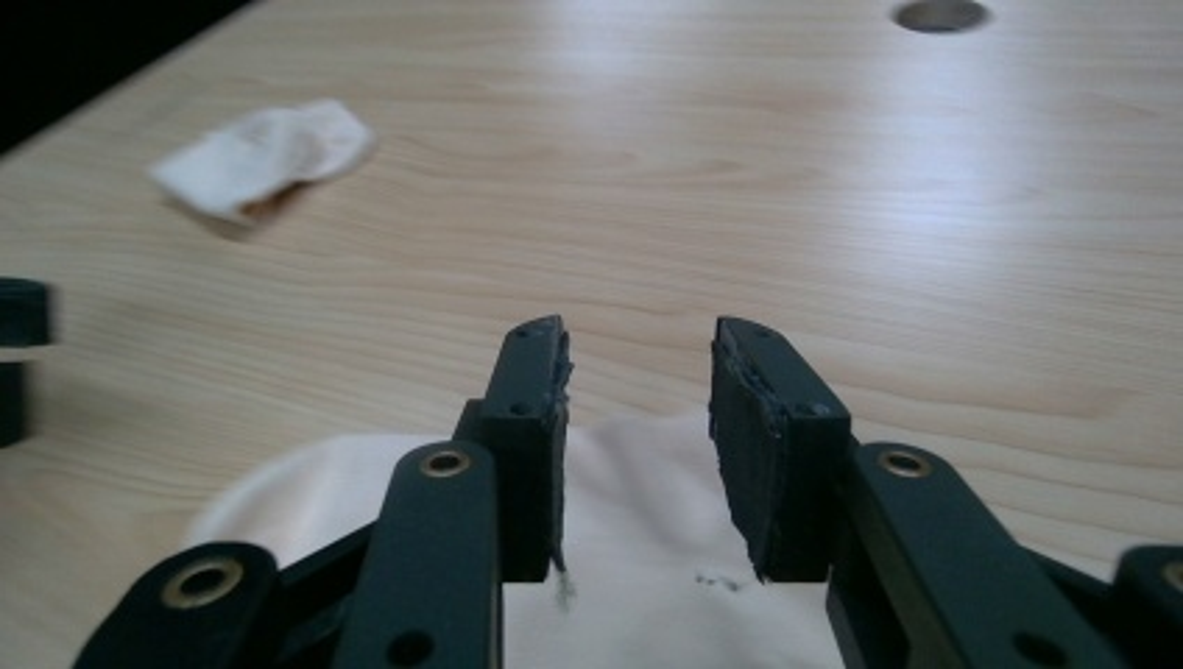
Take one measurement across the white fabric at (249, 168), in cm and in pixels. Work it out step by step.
True size ≈ 10.3 cm
Opposite edges: (186, 203), (351, 114)
Size in pixels = sqrt((351 - 186)^2 + (203 - 114)^2) = 187 px
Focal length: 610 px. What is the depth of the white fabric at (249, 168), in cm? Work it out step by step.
Depth = focal length * true size / size in pixels = 610 * 10.3 / 187 = 33.6 cm
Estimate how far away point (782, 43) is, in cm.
34.6
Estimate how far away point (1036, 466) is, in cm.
16.5
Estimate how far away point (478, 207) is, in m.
0.283
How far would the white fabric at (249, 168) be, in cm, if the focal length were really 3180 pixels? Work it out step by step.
Depth = focal length * true size / size in pixels = 3180 * 10.3 / 187 = 175.2 cm
